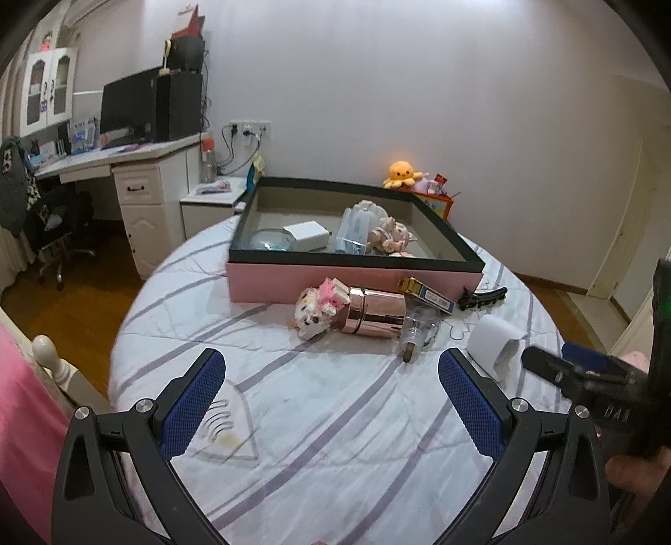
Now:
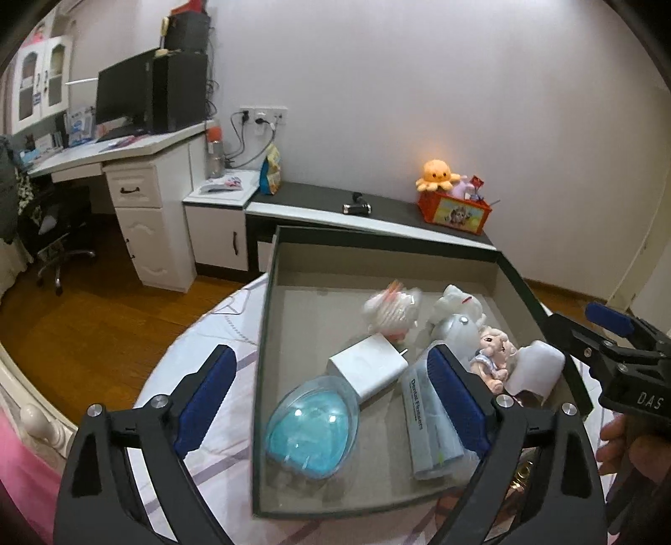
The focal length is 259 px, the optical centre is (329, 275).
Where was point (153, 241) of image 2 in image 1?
[154, 235]
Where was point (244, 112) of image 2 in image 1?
[233, 126]
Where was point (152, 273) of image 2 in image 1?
[150, 266]
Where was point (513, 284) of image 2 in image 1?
[420, 210]
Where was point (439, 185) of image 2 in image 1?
[403, 182]
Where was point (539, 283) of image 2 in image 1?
hidden
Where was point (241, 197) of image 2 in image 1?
[231, 197]
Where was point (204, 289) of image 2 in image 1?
hidden
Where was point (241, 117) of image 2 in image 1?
[231, 130]
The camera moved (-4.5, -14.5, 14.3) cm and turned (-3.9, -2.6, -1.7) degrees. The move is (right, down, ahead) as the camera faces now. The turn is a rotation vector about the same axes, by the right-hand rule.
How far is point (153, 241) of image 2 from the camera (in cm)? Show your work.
Match in image 1: (154, 235)
Lens distortion: too large to triangulate
Depth: about 92.2 cm
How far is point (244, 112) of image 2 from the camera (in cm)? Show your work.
Match in image 1: (233, 126)
Lens distortion: too large to triangulate
Depth: about 103.5 cm
